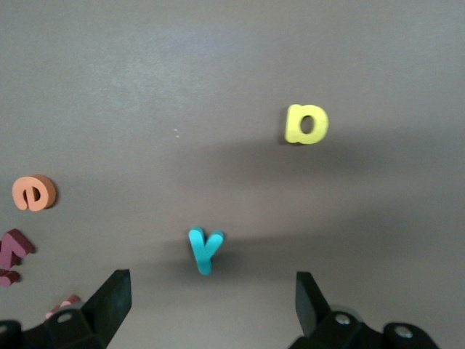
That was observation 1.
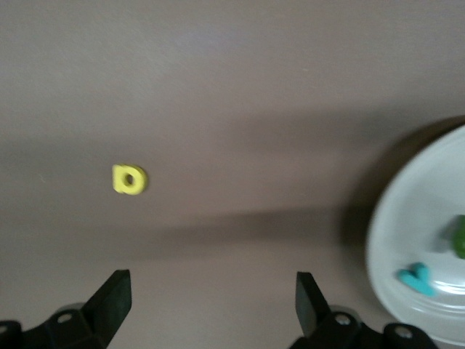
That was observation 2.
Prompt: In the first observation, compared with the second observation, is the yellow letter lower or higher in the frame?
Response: Higher

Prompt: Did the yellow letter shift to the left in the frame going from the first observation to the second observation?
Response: Yes

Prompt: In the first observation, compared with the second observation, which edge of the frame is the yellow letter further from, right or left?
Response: Left

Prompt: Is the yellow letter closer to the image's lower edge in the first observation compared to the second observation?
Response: No

